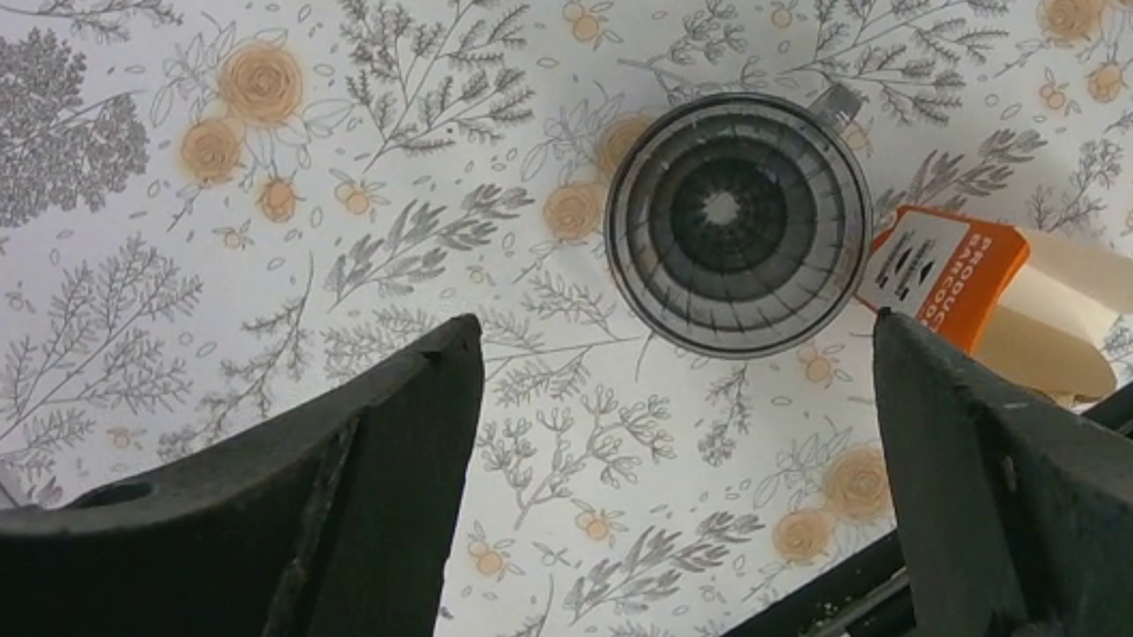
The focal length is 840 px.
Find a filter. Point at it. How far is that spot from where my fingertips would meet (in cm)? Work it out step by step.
Where the fingertips would meet: at (675, 336), depth ≈ 14.9 cm
Filter: at (739, 206), depth ≈ 41.1 cm
Ahead = object depth - fingertip depth = 41.1 - 14.9 = 26.2 cm
Right of the fingertips ≈ 2.8 cm
Down from the fingertips ≈ -2.9 cm
Distance = √(ahead² + right² + down²) = √(26.2² + 2.8² + (-2.9)²) = 26.5 cm
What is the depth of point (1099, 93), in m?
0.412
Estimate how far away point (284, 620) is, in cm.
7.6
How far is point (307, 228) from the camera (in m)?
0.407
